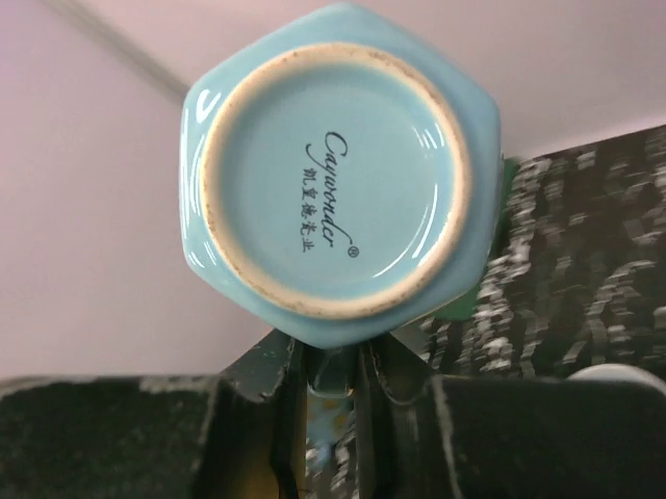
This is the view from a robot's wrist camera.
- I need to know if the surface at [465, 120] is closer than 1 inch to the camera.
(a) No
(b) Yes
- (a)
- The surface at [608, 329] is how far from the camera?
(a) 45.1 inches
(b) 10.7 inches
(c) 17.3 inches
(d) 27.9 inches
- (c)
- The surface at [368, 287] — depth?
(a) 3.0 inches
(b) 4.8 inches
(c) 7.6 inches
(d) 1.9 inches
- (a)
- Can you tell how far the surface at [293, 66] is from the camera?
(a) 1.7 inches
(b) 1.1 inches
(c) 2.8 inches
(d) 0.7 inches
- (c)
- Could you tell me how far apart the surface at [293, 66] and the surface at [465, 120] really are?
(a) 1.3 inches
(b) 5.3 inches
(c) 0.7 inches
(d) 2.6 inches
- (a)
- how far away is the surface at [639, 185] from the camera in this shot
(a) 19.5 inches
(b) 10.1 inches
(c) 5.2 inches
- (a)
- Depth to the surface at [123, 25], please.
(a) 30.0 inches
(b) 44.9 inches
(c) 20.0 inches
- (a)
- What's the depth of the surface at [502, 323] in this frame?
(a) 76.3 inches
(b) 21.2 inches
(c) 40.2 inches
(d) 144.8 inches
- (b)
